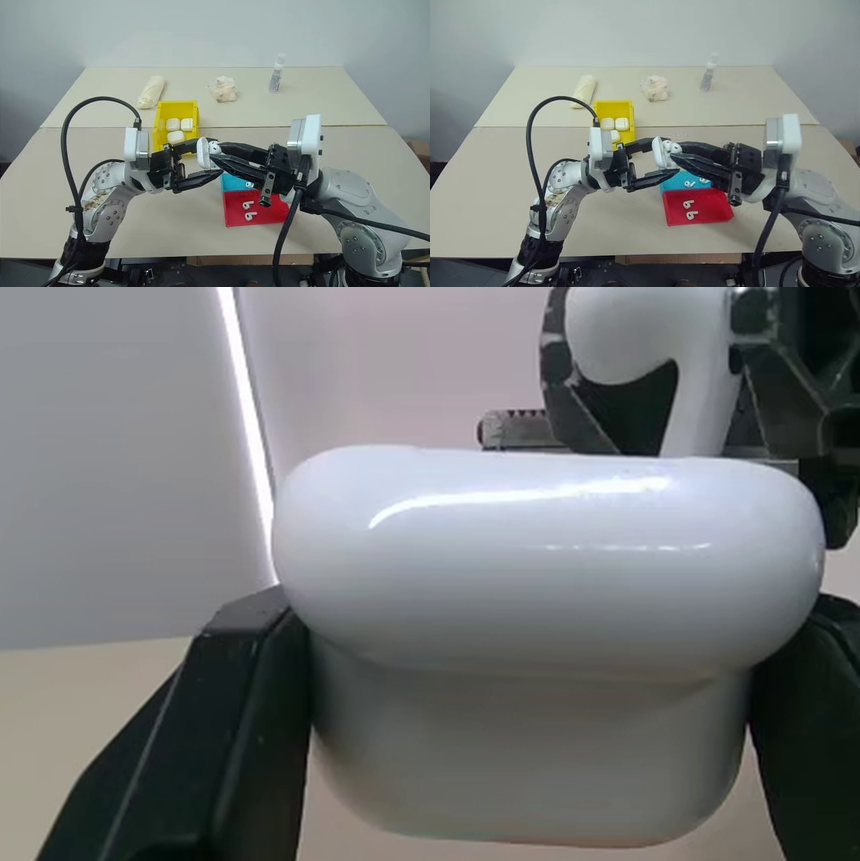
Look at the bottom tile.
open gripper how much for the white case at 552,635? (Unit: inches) Just about 1.7 inches.
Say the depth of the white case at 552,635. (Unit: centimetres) It's 7.6 centimetres away.
